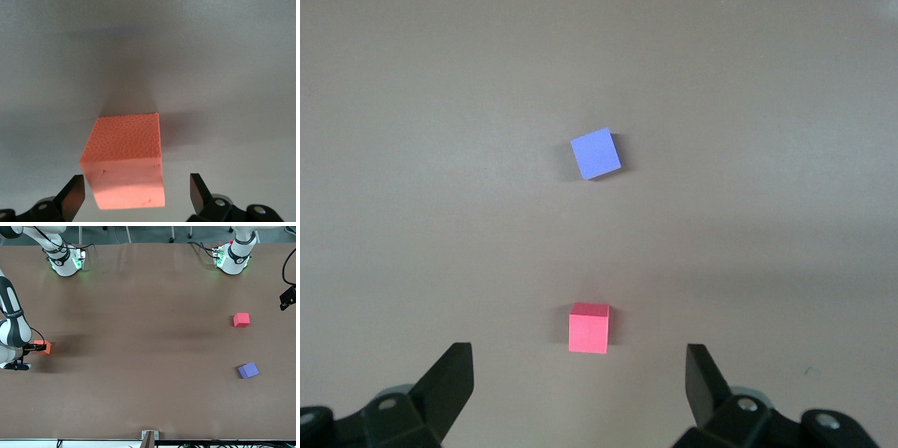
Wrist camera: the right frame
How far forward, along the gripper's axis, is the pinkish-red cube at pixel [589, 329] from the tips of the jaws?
15.8in.
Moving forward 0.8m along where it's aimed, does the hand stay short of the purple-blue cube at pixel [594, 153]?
No.
